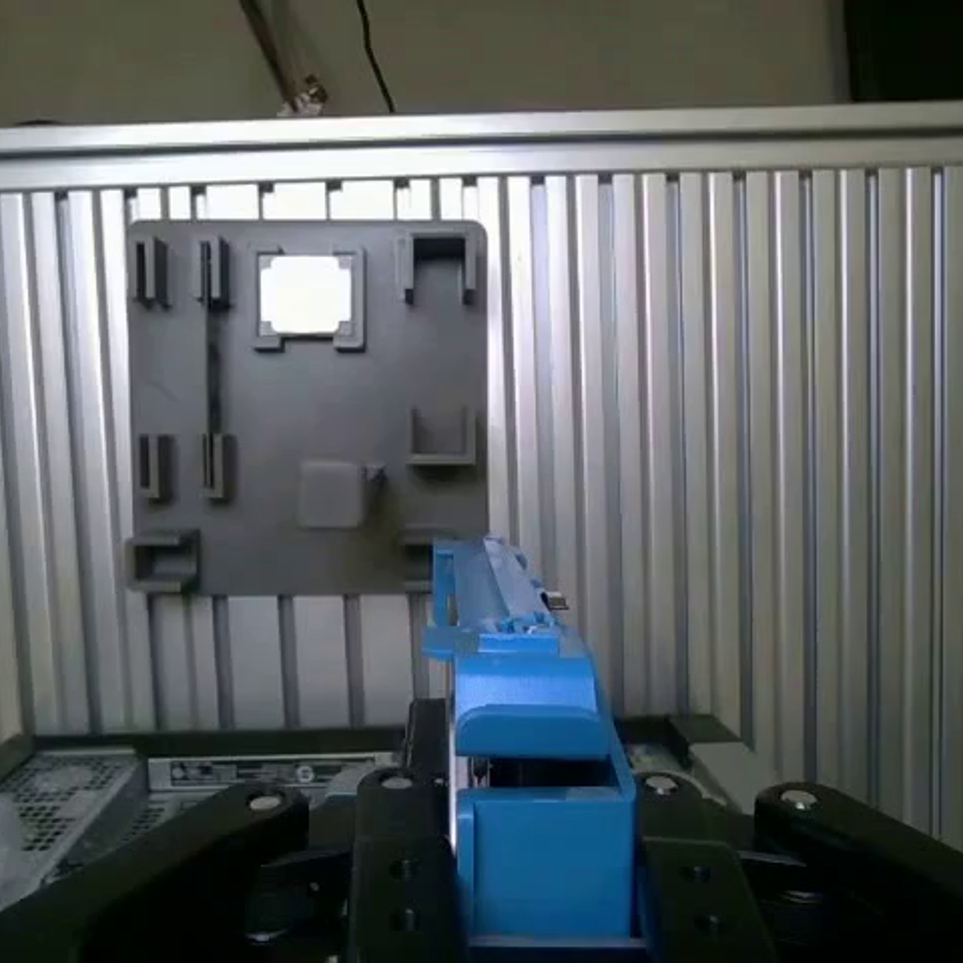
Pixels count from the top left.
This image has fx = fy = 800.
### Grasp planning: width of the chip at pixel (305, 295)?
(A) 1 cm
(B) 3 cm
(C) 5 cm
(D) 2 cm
C

